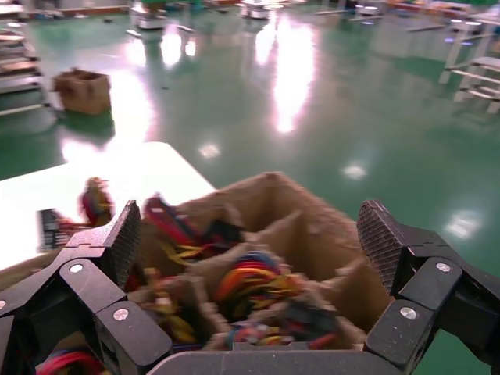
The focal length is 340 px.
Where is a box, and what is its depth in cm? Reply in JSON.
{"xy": [80, 86], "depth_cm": 276.3}
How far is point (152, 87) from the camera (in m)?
3.383
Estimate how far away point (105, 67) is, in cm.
387.8
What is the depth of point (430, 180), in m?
2.152
